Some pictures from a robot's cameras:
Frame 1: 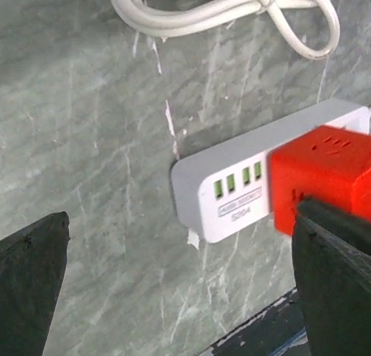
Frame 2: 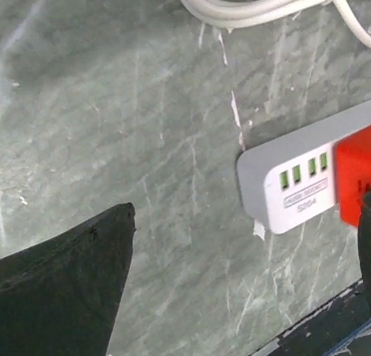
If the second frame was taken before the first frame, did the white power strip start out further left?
no

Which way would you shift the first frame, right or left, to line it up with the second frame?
right

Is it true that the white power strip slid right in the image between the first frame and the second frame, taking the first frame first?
yes

